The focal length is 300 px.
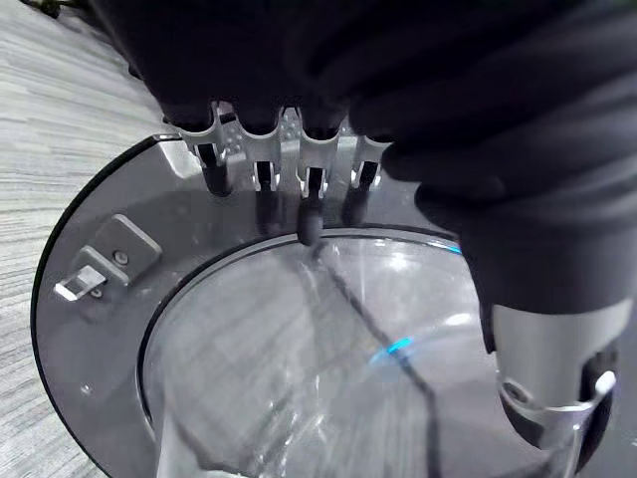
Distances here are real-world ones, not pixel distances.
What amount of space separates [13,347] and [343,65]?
64.5 cm

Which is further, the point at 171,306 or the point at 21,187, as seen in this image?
the point at 21,187

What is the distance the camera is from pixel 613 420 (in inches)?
7.25

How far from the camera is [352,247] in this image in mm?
167

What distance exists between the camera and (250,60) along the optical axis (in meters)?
0.069

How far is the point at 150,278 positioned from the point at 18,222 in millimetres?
648

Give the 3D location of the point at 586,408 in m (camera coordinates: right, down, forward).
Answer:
(0.082, 0.050, 0.094)

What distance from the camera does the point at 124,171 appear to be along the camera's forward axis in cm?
15.1

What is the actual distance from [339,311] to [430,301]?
5.6 centimetres

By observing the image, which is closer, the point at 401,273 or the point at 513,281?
the point at 513,281

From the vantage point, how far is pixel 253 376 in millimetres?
198

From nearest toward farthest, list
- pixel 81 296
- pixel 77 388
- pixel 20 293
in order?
pixel 81 296 → pixel 77 388 → pixel 20 293

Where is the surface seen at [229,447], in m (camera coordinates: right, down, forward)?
(-0.065, 0.132, 0.201)

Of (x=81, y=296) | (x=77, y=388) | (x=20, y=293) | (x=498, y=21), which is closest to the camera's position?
(x=498, y=21)

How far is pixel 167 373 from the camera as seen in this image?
0.661ft

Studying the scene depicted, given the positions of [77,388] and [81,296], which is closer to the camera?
[81,296]

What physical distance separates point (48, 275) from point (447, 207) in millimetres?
219

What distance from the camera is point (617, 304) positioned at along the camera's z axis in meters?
0.074

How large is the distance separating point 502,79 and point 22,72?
127.8cm

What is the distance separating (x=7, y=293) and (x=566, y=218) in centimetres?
72.4

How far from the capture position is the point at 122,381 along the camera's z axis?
0.206m

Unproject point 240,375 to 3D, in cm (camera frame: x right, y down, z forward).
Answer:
(-5.7, 8.3, 19.8)

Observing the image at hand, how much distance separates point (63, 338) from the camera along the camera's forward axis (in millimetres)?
191
